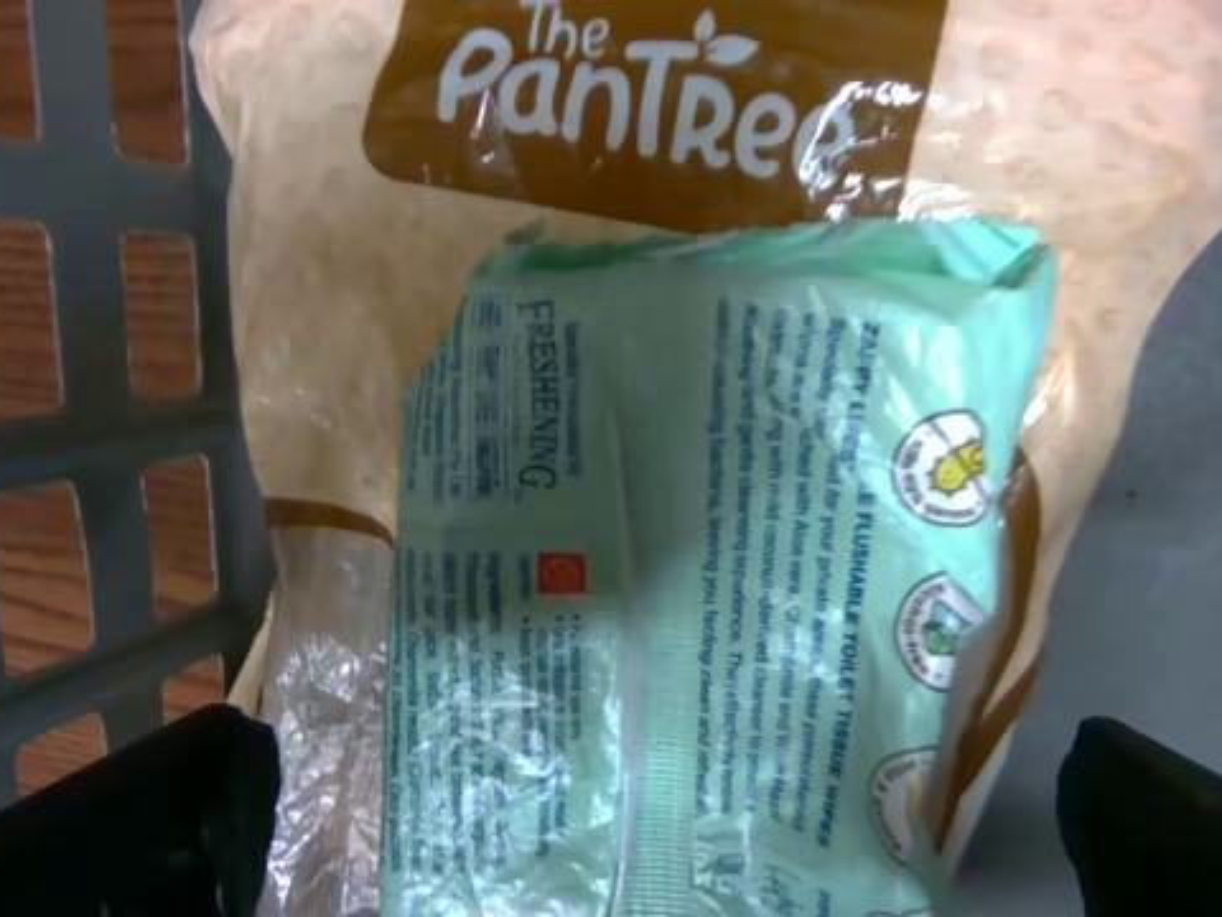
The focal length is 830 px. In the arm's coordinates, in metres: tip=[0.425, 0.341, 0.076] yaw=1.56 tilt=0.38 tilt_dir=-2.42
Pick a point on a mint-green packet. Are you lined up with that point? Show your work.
Mint-green packet: pixel (716, 411)
Going straight down, the gripper lands at: (654, 749)
Error right in the picture ≈ 0.007 m
Error up in the picture ≈ 0.040 m
Picture right, in the arm's axes = (cos(yaw), sin(yaw)) = (cos(1.56), sin(1.56)) = (0.011, 1.000)
Picture up, in the arm's axes = (-sin(yaw), cos(yaw)) = (-1.000, 0.011)
Move = error right × picture right + error up × picture up = 0.007 × (0.011, 1.000) + 0.040 × (-1.000, 0.011) = (-0.040, 0.007) m
Goal = tip + move = (0.425, 0.341) + (-0.040, 0.007) = (0.385, 0.348) m
Distance to move = √((-0.040)² + 0.007²) = 0.041 m
Lined up (within 0.02 m)? 0.041 ≥ 0.02, so no
